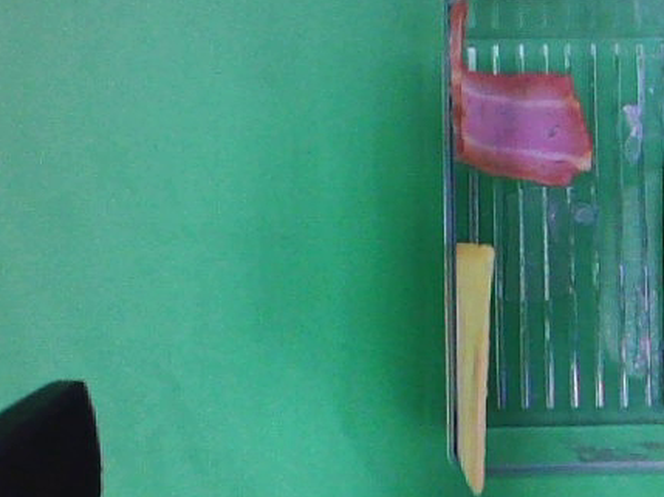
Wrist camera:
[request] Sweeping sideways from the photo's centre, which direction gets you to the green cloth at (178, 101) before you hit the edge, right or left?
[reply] Left.
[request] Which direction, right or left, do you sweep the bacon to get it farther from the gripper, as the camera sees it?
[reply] Right.
